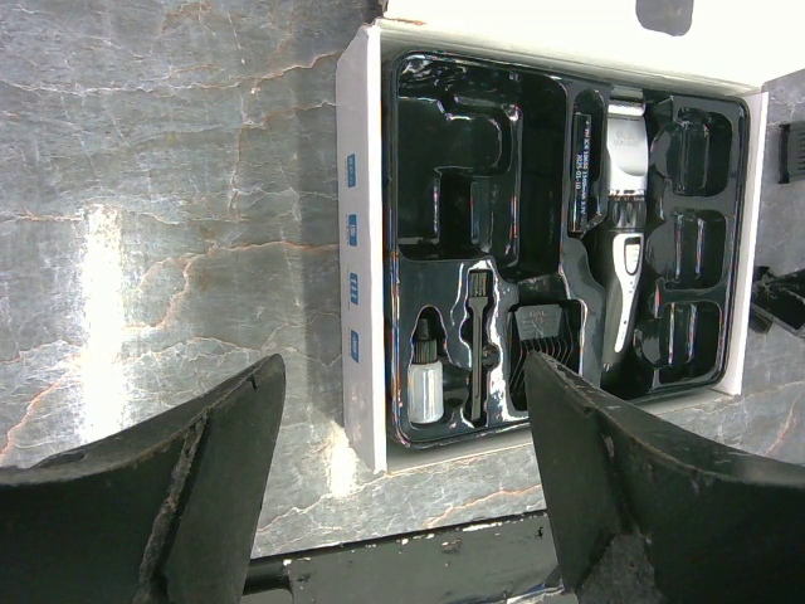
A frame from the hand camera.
[request] From the camera's angle, does the clipper at pixel (623, 240) head right if it's pushed away from the brush at pixel (478, 340)?
A) no
B) yes
[reply] B) yes
[request] To grab the clipper at pixel (623, 240) from the side while staying clear of the brush at pixel (478, 340), approach from its left or right side, camera's view?
A) right
B) left
[reply] A) right
[request] When handing tools across in bottom-to-top image order, which of the clipper at pixel (623, 240) or the small bottle at pixel (425, 378) passes over first?
A) the clipper
B) the small bottle
[reply] B) the small bottle
